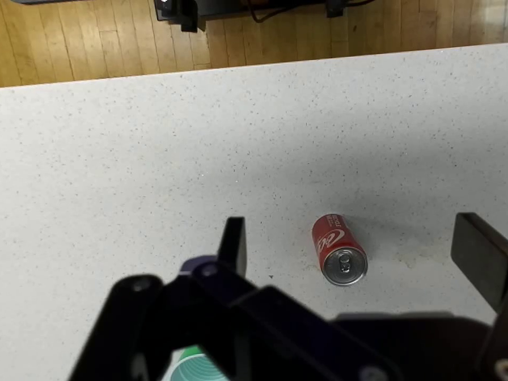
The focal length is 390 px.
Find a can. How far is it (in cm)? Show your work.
Position in the image: (342, 257)
Endpoints: (319, 261), (354, 239)
Size in the image = √((354 - 319)² + (261 - 239)²) = 41 px
Real size ≈ 4.9 cm
Depth = focal length · real size / size in the image = 390 · 4.9 / 41 = 46.6 cm
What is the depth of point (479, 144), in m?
0.516
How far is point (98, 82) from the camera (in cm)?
47.9
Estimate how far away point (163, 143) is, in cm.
50.5
